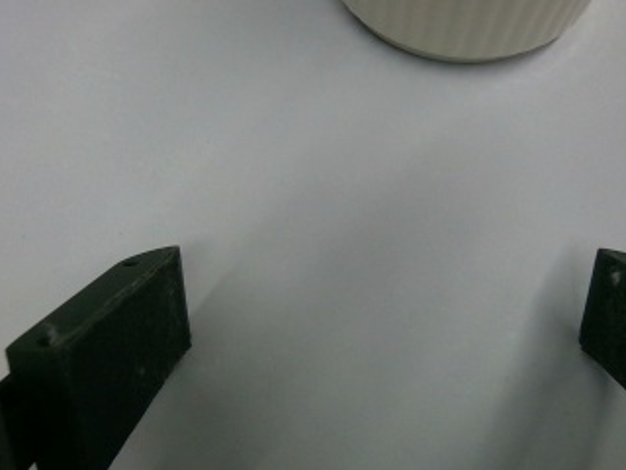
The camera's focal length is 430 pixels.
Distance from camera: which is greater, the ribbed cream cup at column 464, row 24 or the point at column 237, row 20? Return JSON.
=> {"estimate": "point at column 237, row 20"}
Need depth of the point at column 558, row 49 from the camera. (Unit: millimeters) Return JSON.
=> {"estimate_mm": 126}
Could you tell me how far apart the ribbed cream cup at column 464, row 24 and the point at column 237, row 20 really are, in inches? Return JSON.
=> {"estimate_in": 2.8}
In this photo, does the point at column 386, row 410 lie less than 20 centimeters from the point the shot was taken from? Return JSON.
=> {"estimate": true}
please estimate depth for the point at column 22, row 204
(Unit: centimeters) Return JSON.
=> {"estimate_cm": 11.8}
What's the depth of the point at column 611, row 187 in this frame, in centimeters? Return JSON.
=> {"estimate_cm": 10.7}
